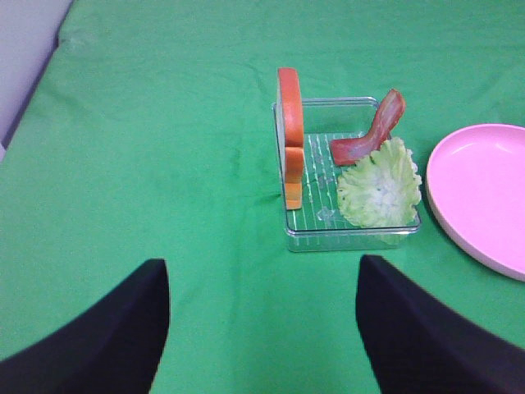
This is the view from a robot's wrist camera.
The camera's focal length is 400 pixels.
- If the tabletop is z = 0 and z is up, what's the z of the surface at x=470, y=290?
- 0.0cm
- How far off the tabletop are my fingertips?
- 27.0cm
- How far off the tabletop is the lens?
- 38.4cm
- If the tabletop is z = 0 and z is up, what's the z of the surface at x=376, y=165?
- 2.1cm
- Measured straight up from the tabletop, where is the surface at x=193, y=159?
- 0.0cm
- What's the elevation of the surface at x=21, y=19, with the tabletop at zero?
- 6.3cm
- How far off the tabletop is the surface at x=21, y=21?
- 6.1cm
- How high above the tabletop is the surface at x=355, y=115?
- 2.6cm
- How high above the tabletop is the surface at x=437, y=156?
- 2.4cm
